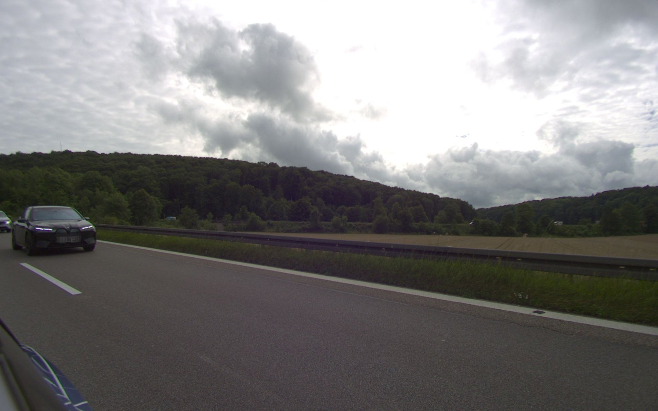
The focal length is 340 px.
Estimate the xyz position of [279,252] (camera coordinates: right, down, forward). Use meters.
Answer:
(-1.25, 1.29, 9.49)

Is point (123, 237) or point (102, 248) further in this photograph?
point (123, 237)

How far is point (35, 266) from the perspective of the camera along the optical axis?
9.45 metres

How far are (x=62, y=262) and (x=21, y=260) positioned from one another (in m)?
1.95

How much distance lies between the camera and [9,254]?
12.5m

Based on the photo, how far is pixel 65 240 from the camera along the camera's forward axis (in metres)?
14.0

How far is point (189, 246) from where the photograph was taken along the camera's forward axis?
1213cm

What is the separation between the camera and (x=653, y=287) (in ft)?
14.9

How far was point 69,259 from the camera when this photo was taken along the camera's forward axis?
36.1 ft

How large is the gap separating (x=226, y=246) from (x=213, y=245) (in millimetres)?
816

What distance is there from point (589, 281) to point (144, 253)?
12735 mm

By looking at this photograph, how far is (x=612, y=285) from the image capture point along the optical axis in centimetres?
468

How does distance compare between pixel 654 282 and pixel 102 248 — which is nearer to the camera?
pixel 654 282

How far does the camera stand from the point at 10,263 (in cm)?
1019

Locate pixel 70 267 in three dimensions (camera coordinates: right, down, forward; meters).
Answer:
(-6.93, 1.68, 9.34)

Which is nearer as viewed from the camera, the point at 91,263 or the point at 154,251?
the point at 91,263

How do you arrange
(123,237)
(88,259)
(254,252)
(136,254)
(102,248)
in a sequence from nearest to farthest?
(254,252), (88,259), (136,254), (102,248), (123,237)

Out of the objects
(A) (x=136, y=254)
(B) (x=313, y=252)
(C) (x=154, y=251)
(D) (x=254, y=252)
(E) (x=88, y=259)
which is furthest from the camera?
(C) (x=154, y=251)

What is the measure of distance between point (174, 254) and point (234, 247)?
3.01 metres

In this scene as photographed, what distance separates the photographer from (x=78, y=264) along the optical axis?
9749 millimetres

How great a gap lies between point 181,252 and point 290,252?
5170mm

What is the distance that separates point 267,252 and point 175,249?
16.4 feet

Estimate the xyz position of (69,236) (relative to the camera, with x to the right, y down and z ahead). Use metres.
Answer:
(-10.62, 1.30, 14.25)
